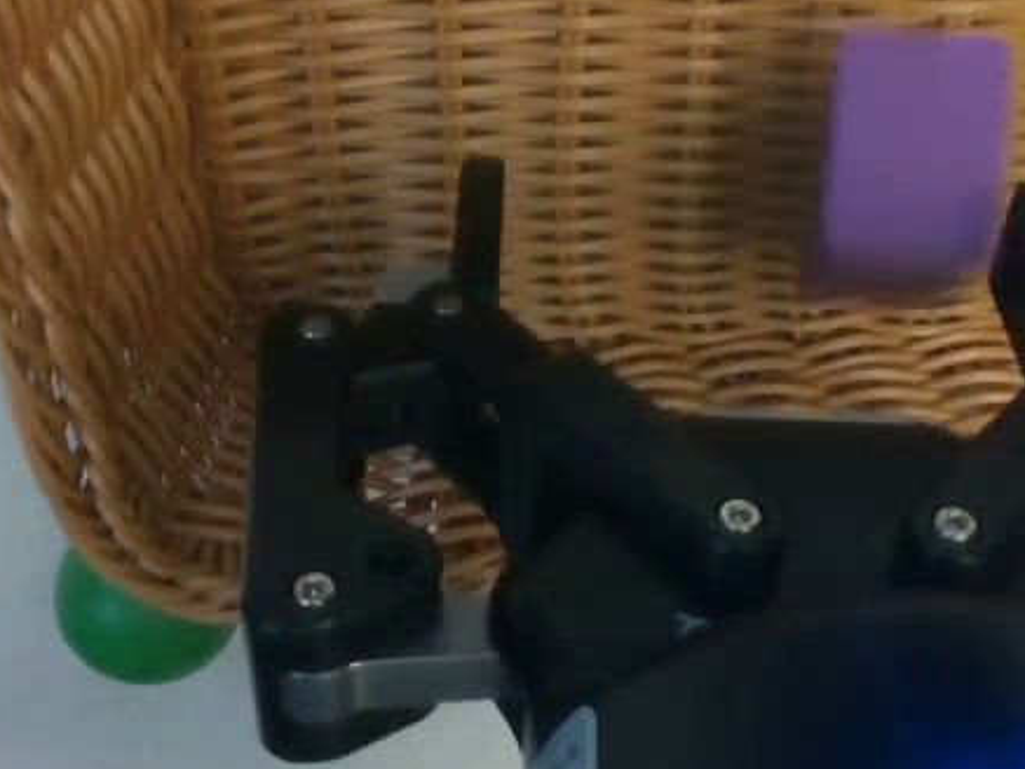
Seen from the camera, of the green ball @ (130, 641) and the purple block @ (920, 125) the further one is the green ball.
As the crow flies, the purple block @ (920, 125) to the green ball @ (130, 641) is 21.0 cm.
